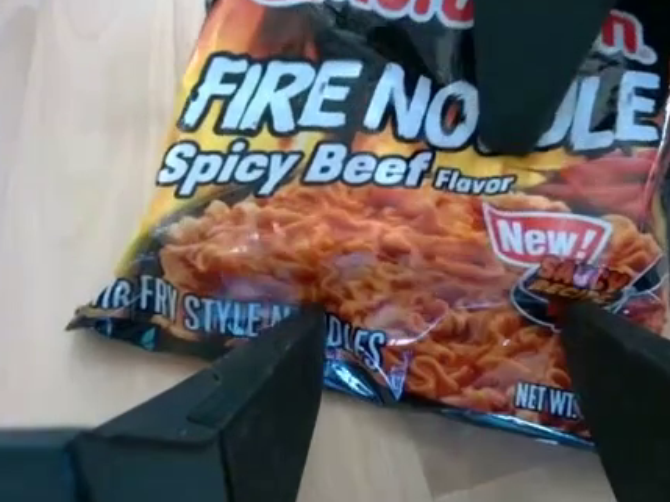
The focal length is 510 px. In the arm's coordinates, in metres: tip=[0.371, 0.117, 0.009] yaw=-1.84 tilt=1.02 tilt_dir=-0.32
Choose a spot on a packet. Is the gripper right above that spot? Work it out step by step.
Packet: at (414, 230)
Where the gripper would land: (448, 333)
Offset right in the image: about -0.010 m
Offset up in the image: about 0.014 m
Image right, in the arm's axes = (cos(yaw), sin(yaw)) = (cos(-1.84), sin(-1.84)) = (-0.266, -0.964)
Image up, in the arm's axes = (-sin(yaw), cos(yaw)) = (0.964, -0.266)
Move = offset right * image right + offset up * image up = -0.010 * (-0.266, -0.964) + 0.014 * (0.964, -0.266) = (0.016, 0.006) m
Target = tip + move = (0.371, 0.117) + (0.016, 0.006) = (0.387, 0.123) m
Length of the move = sqrt(0.016^2 + 0.006^2) = 0.017 m
Lined up (within 0.02 m)? 0.017 < 0.02, so yes
